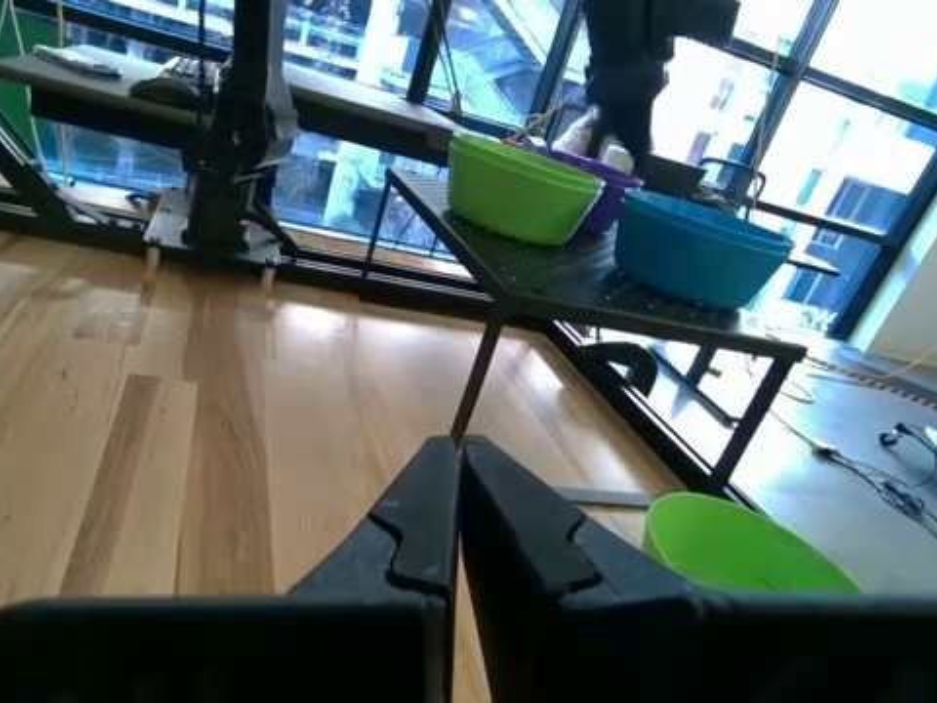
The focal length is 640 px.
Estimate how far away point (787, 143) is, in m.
3.90
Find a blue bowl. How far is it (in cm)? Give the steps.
Pixel: (699, 260)
Opposite edges: (620, 228), (770, 278)
Span in pixels = sqrt((770 - 620)^2 + (278 - 228)^2) = 158 px
True span: about 10.2 cm
Depth = focal length * true span / span in pixels = 640 * 10.2 / 158 = 41.3 cm
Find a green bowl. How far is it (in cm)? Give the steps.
Pixel: (518, 202)
Opposite edges: (450, 181), (585, 215)
Span in pixels = sqrt((585 - 450)^2 + (215 - 181)^2) = 139 px
True span: about 10.0 cm
Depth = focal length * true span / span in pixels = 640 * 10.0 / 139 = 46.0 cm
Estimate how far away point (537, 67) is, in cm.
328.2
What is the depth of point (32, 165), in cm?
55.5
